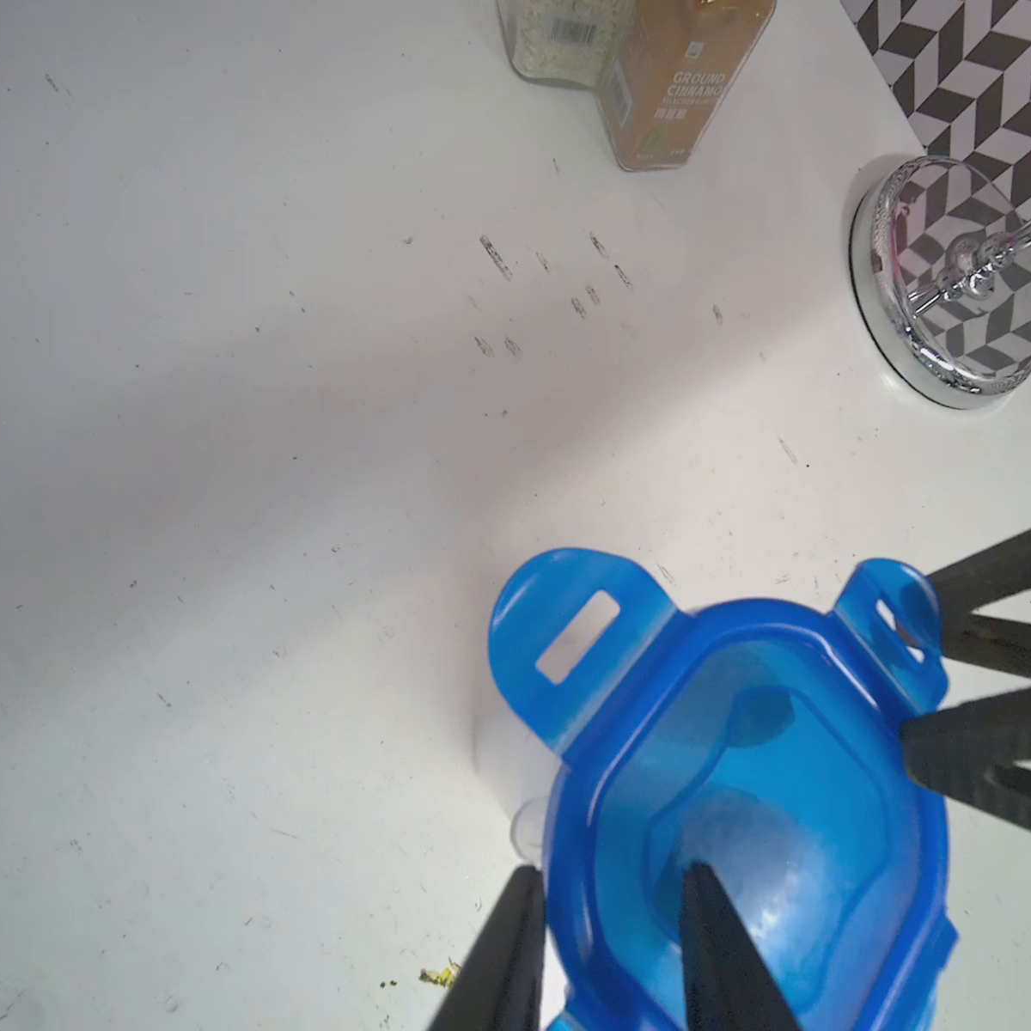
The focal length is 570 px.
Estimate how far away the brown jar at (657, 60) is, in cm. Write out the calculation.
Actual span ≈ 5.2 cm
Endpoints: (620, 40), (723, 97)
Span in the image = sqrt((723 - 620)^2 + (97 - 40)^2) = 118 px
Depth = focal length * actual span / span in the image = 570 * 5.2 / 118 = 25.1 cm
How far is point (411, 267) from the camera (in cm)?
25.2
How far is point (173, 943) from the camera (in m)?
0.19
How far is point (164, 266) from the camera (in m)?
0.22
